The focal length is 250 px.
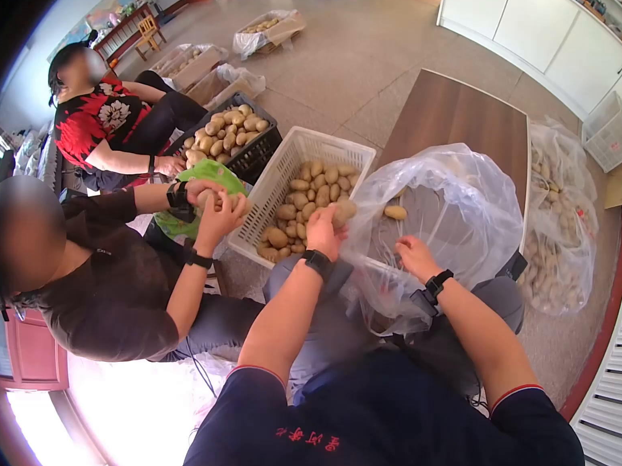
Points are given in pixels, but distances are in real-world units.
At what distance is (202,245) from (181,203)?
0.613 feet

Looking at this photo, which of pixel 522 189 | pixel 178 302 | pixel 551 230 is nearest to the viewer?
pixel 178 302

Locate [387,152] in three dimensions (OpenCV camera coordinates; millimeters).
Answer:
(238, -261, 739)

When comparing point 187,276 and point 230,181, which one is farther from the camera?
point 230,181

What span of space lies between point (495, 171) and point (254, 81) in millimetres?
1238

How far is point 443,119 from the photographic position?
2.456 ft

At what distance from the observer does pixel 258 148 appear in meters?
0.870

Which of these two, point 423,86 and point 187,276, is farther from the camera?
point 423,86

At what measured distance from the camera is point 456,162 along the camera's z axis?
0.620 metres

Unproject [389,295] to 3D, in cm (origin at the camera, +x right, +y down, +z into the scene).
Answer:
(20.7, 16.9, 62.4)

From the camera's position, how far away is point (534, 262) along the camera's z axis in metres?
0.747

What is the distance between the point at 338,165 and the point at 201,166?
0.485 meters

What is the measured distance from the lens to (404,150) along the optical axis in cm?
72.0

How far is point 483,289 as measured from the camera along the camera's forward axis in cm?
46.6

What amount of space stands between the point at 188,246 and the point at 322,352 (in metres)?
0.371

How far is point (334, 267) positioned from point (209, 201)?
0.310 m

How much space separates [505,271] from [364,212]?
0.471m

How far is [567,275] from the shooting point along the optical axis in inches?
25.00

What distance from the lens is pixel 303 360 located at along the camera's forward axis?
1.598 feet

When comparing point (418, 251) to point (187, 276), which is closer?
point (187, 276)

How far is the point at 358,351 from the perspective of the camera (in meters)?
0.458

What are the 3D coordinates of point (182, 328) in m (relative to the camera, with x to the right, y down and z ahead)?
(-0.280, 0.196, 0.448)

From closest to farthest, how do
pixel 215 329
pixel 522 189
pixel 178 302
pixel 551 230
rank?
pixel 178 302
pixel 215 329
pixel 522 189
pixel 551 230
